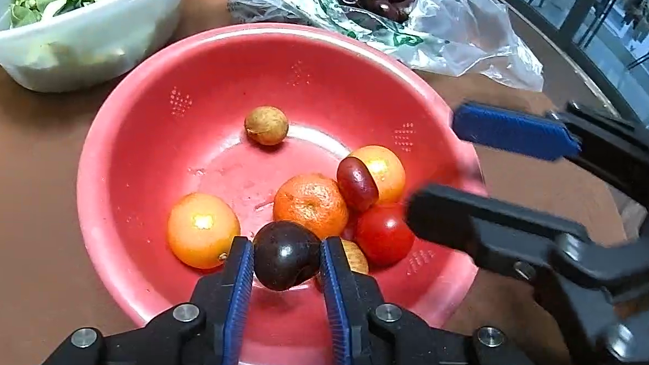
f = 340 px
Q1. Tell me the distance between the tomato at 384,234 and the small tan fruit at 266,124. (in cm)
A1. 9.9 cm

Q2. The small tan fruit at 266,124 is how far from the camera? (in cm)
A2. 21.1 cm

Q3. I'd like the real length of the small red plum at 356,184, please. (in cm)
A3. 2.9 cm

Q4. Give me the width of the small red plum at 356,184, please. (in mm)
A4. 19 mm

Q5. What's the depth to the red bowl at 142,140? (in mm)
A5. 172 mm

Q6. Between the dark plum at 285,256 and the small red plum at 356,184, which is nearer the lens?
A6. the dark plum

